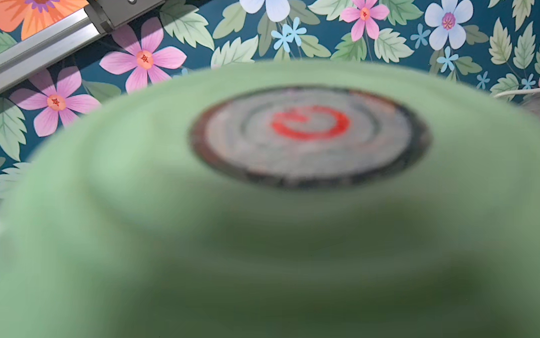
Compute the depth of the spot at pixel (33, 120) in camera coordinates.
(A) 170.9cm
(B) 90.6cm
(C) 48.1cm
C

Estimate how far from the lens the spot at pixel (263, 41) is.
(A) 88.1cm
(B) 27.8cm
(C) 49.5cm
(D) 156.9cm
C

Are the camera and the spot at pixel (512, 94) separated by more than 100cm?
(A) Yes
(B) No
B

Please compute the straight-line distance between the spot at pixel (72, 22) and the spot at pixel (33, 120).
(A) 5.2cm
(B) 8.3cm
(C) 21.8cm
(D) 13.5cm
D

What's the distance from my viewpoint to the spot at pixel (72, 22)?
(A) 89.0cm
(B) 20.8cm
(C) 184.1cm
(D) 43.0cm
D

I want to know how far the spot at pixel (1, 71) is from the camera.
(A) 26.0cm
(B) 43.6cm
B

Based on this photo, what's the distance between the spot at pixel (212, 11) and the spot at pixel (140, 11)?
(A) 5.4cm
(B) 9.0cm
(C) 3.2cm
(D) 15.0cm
B

